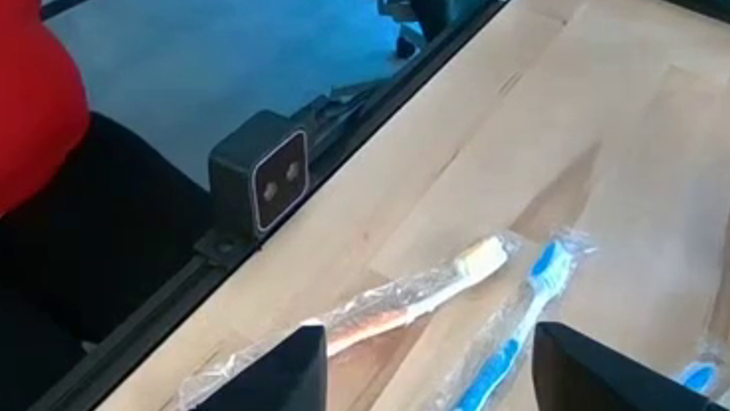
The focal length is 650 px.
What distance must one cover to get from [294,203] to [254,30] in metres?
1.71

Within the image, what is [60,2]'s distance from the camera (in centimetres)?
195.6

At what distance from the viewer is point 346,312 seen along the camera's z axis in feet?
0.98

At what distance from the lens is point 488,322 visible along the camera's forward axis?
1.003 ft

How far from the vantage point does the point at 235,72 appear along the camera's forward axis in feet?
5.87

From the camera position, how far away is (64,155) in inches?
23.06

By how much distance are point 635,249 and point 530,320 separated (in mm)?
89

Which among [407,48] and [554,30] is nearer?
[554,30]

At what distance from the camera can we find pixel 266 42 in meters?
1.91

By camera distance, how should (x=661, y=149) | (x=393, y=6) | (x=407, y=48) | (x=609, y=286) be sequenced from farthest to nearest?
1. (x=407, y=48)
2. (x=393, y=6)
3. (x=661, y=149)
4. (x=609, y=286)

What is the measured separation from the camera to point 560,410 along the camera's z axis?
0.297ft

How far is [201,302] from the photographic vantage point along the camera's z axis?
11.80 inches

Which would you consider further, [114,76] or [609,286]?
[114,76]

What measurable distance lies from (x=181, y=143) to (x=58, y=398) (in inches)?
53.89

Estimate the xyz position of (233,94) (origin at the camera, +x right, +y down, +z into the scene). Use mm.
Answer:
(-346, -290, 1717)

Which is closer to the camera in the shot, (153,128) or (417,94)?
(417,94)

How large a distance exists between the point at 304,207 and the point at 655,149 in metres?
0.23

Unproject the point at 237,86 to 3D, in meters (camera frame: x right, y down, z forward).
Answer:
(-0.341, -0.316, 1.746)

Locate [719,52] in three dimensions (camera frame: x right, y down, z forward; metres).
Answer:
(0.285, -0.123, 0.514)

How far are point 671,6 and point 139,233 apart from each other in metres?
0.50

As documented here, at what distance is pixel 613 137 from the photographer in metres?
0.42

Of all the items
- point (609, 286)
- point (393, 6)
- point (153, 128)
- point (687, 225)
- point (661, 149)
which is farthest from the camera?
point (153, 128)

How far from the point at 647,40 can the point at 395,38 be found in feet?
4.93
